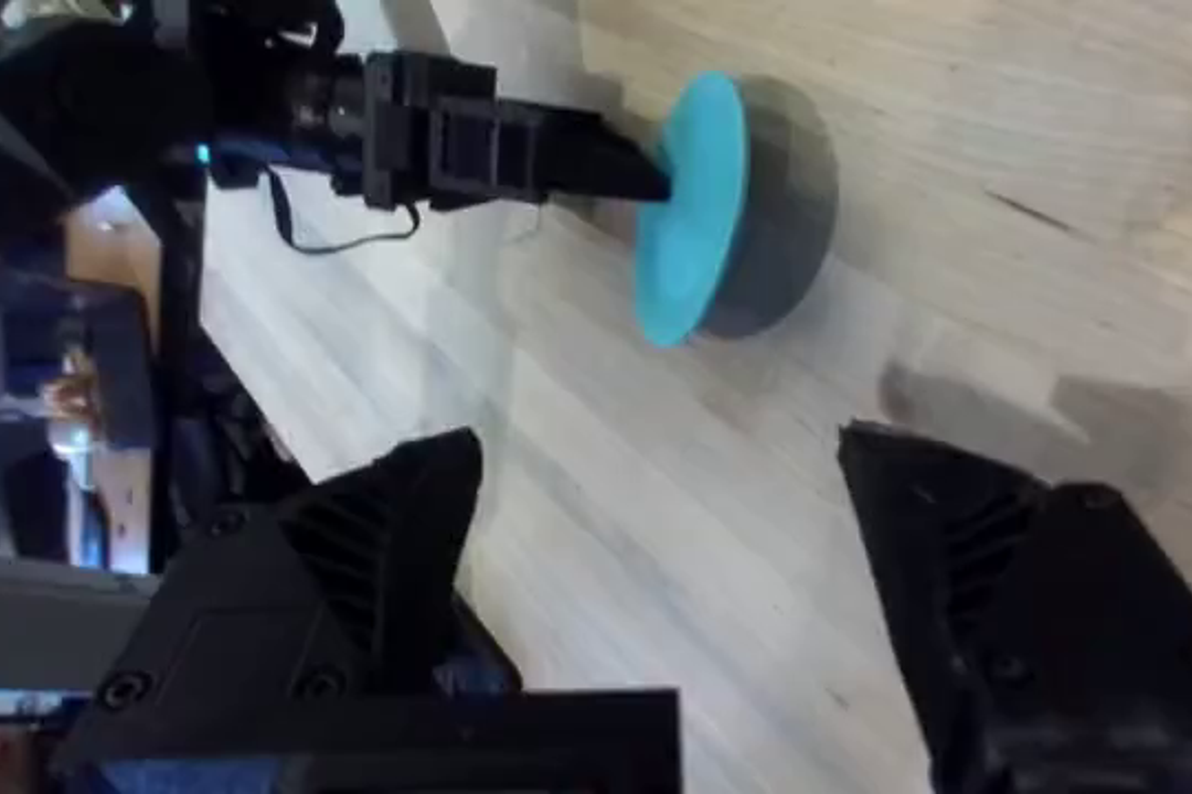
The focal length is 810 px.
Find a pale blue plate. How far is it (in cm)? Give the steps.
Location: (685, 239)
Edge pixels: (653, 343), (729, 78)
Size in pixels = √((729 − 653)² + (343 − 78)²) = 276 px
Real size ≈ 11.4 cm
Distance from the camera = focal length × real size / size in pixels = 810 × 11.4 / 276 = 33.5 cm
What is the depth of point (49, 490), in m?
2.311
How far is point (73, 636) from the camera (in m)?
0.391
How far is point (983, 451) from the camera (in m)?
0.288
